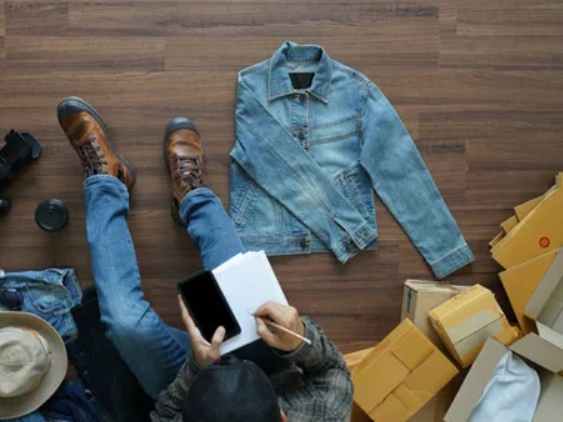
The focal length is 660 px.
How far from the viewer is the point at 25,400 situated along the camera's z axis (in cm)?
183

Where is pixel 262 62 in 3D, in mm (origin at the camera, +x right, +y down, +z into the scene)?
(-57, -449, 1986)

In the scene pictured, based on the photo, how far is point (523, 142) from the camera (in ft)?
6.97

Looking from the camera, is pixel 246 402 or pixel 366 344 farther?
pixel 366 344

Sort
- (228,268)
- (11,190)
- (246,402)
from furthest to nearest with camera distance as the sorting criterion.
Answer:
(11,190)
(228,268)
(246,402)

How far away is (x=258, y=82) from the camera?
6.51 ft

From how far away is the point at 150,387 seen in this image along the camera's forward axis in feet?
5.88

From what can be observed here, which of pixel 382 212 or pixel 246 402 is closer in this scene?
pixel 246 402

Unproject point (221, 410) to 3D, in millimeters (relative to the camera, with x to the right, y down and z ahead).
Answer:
(-116, 383, 1266)

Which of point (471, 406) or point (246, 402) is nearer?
point (246, 402)

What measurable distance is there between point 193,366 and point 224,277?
8.7 inches

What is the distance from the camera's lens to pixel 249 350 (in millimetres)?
1716

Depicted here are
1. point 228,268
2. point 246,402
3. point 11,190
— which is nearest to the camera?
point 246,402

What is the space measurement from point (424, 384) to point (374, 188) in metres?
0.59

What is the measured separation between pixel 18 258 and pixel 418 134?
4.23 ft

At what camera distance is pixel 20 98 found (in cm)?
194

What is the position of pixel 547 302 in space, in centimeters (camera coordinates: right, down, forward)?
(76, 26, 196)

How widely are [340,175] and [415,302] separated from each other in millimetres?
436

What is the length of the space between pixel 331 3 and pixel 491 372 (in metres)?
1.16

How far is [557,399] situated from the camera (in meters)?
1.89

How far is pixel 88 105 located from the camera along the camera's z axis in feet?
6.22

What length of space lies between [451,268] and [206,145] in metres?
0.85

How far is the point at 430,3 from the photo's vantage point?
2066 mm
